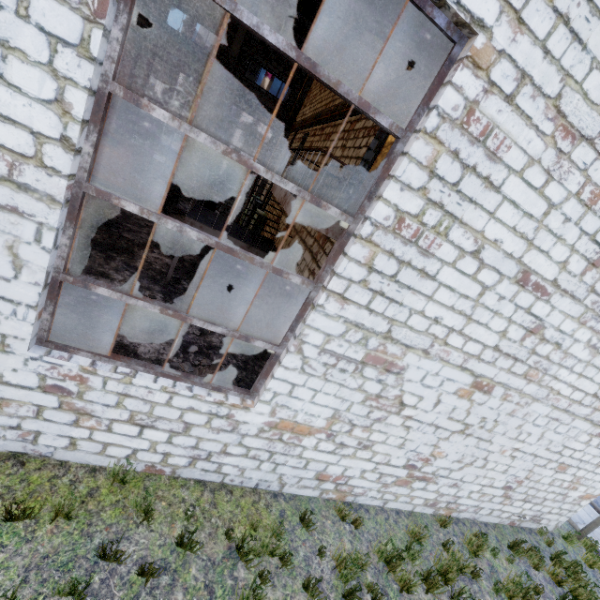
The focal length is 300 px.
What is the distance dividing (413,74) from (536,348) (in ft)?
17.7

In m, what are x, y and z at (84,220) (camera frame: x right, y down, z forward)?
(-7.13, -2.63, 9.95)

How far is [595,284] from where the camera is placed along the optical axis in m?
4.67

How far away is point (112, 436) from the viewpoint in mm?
4309

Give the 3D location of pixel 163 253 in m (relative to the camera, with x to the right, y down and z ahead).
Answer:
(-5.02, -1.71, 11.03)

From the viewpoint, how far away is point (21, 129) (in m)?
2.61

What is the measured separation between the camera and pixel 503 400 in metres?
5.59

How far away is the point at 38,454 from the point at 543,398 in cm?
851

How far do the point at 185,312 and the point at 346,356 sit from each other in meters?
2.34

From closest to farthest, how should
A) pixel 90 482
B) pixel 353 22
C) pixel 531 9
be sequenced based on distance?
pixel 531 9 → pixel 90 482 → pixel 353 22

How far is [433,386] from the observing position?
16.6 feet

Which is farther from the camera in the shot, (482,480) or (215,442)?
(482,480)

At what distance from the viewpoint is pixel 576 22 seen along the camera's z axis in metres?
3.00

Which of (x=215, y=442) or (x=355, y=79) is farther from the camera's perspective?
(x=355, y=79)

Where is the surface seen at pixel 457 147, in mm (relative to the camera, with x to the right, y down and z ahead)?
(1754, -1702, 3352)

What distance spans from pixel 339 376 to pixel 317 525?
9.96ft

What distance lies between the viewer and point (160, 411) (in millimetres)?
4262

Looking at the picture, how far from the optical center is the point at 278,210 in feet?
38.5

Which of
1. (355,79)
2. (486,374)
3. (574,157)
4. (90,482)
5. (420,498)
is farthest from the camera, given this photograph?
(355,79)

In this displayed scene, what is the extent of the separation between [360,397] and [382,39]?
501 centimetres

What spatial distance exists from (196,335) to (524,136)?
7374 mm

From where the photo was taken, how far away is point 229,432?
4691mm

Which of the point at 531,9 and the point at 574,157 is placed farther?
the point at 574,157
